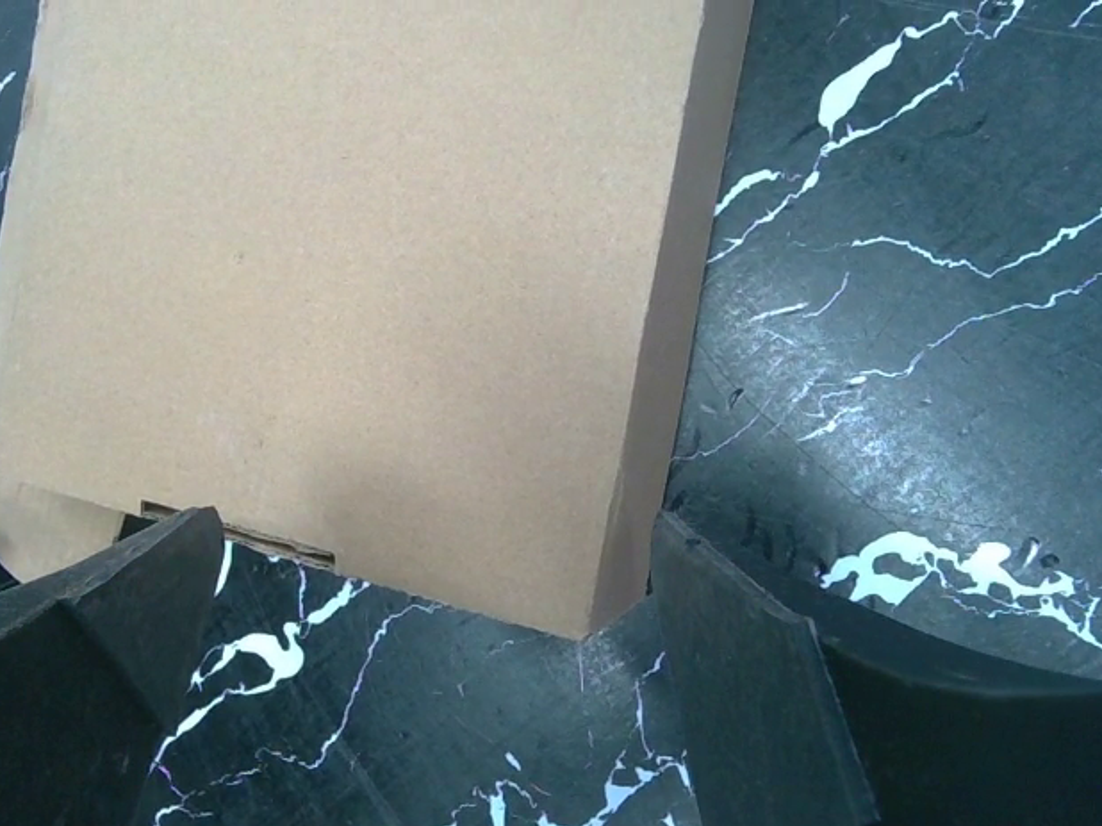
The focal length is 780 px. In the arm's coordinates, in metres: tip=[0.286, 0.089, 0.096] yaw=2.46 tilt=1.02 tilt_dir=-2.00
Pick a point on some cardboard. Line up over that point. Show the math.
Cardboard: pixel (355, 231)
Going straight down, the gripper lands at: (465, 525)
Offset right in the picture ≈ -0.027 m
Offset up in the picture ≈ 0.068 m
Picture right, in the arm's axes = (cos(yaw), sin(yaw)) = (cos(2.46), sin(2.46)) = (-0.777, 0.630)
Picture up, in the arm's axes = (-sin(yaw), cos(yaw)) = (-0.630, -0.777)
Move = offset right × picture right + offset up × picture up = -0.027 × (-0.777, 0.630) + 0.068 × (-0.630, -0.777) = (-0.022, -0.070) m
Target = tip + move = (0.286, 0.089) + (-0.022, -0.070) = (0.264, 0.019) m
Distance to move = √((-0.022)² + (-0.070)²) = 0.073 m
Lined up before moving (within 0.02 m)? 0.073 ≥ 0.02, so no
